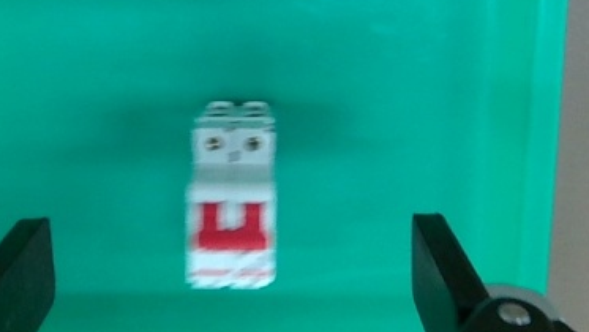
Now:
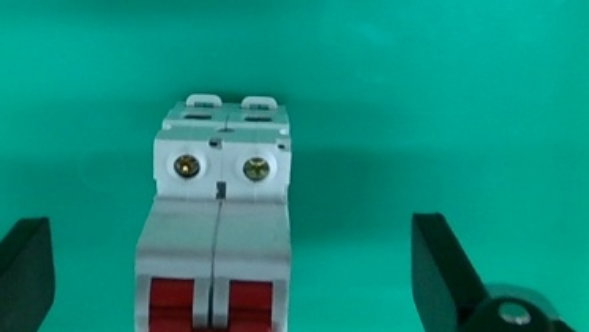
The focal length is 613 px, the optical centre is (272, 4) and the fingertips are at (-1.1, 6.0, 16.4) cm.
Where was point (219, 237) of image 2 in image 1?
[233, 180]
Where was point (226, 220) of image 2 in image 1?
[237, 171]
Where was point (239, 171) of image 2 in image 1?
[244, 145]
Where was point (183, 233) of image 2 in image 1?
[212, 179]
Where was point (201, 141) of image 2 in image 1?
[219, 129]
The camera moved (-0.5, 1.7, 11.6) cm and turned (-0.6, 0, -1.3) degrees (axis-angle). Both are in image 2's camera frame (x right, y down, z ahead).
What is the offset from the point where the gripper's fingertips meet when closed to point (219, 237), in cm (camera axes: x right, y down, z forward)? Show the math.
In image 1: (233, 180)
Lens distortion: small
With the camera's turn undone = (233, 180) rotated by (0.6, 0, 1.3) degrees = (229, 172)
Shift in y = 172 - 237 = -65 px
Pixels from centre = 172 - 4 = 168 px
Depth = (focal length * move down - pixels from centre * move ahead) / shift = (613 * 1.7 - 168 * 11.6) / (-65) = (1042.1 - 1948.8) / (-65) = -906.7 / (-65) = 13.9 cm
Right of the camera = (x - centre x) * depth / focal length = (219 - 272) * 13.9 / 613 = -1.2 cm
Down from the camera = (y - centre y) * depth / focal length = (237 - 4) * 13.9 / 613 = 5.3 cm
From the fingertips = (right, down, depth) - fingertips = (-1.2, 5.3, 13.9) - (-1.1, 6.0, 16.4) = (-0.1, -0.7, -2.5) cm
Is that point where the fingertips would close? yes
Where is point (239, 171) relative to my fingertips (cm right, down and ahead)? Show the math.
In image 1: (244, 145)
Lens distortion: small
With the camera's turn undone = (244, 145) rotated by (0.6, 0, 1.3) degrees = (241, 138)
Shift in y = 138 - 171 = -33 px
Pixels from centre = 138 - 4 = 134 px
Depth = (focal length * move down - pixels from centre * move ahead) / shift = (613 * 1.7 - 134 * 11.6) / (-33) = (1042.1 - 1554.4) / (-33) = -512.3 / (-33) = 15.5 cm
Right of the camera = (x - centre x) * depth / focal length = (239 - 272) * 15.5 / 613 = -0.8 cm
Down from the camera = (y - centre y) * depth / focal length = (171 - 4) * 15.5 / 613 = 4.2 cm
From the fingertips = (right, down, depth) - fingertips = (-0.8, 4.2, 15.5) - (-1.1, 6.0, 16.4) = (0.3, -1.8, -0.9) cm
Is that point where the fingertips would close? no
